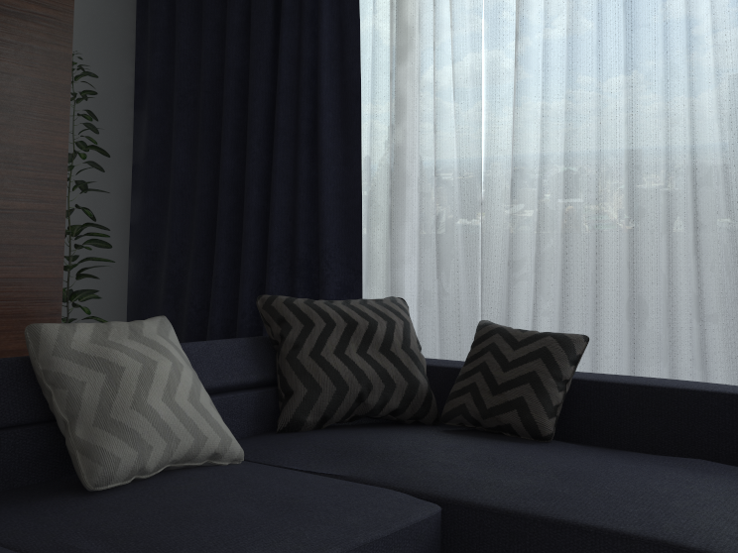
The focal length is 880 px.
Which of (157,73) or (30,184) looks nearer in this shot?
(30,184)

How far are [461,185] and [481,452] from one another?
5.26 ft

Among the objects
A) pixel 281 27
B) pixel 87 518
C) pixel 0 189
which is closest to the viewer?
pixel 87 518

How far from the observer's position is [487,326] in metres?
3.02

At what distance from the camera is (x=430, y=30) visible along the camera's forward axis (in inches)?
155

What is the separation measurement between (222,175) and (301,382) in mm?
1913

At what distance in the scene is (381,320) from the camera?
3.08 meters

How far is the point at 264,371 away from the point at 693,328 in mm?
1593

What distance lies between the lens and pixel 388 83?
4093mm

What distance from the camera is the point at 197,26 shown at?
4.70 m

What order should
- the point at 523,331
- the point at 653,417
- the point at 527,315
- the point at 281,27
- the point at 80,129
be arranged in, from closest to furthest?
the point at 653,417 < the point at 523,331 < the point at 527,315 < the point at 281,27 < the point at 80,129

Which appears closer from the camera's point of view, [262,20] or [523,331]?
[523,331]

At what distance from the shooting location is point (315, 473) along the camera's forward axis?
239 centimetres

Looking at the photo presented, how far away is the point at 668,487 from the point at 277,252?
250 centimetres

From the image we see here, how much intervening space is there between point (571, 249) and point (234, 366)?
1.46 m

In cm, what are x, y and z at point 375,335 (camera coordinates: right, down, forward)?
(2, 20, 302)

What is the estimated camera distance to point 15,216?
3.24 meters

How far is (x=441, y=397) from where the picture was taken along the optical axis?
3.13m

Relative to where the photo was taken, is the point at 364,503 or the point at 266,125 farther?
the point at 266,125

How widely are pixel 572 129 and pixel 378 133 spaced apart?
0.98m

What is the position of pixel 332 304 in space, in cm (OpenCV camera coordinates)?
(-13, 10, 307)

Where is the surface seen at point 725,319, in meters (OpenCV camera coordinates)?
(1.30, 0.15, 3.22)

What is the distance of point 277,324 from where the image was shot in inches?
118
